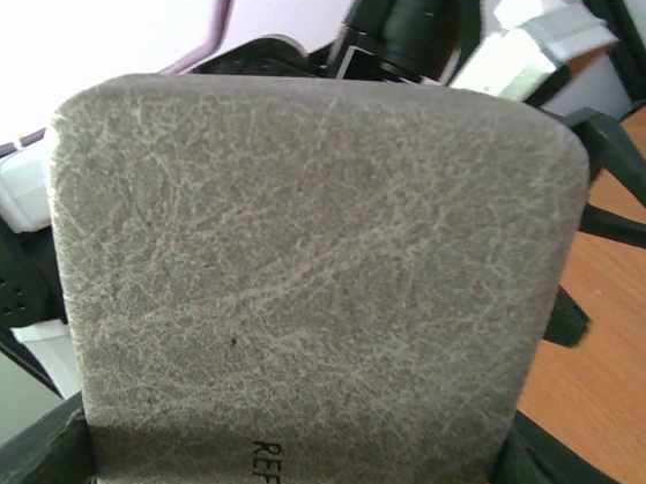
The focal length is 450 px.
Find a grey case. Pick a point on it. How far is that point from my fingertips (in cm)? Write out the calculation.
Where the fingertips would meet: pixel (282, 394), depth ≈ 9.6 cm
Grey case: pixel (311, 268), depth ≈ 6.0 cm
Ahead = object depth - fingertip depth = 6.0 - 9.6 = -3.6 cm
Right of the fingertips ≈ 0.3 cm
Down from the fingertips ≈ -2.9 cm
Distance = √(ahead² + right² + down²) = √((-3.6)² + 0.3² + (-2.9)²) = 4.6 cm
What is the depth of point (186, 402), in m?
0.068
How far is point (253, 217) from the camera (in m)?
0.058
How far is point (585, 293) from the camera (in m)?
0.427
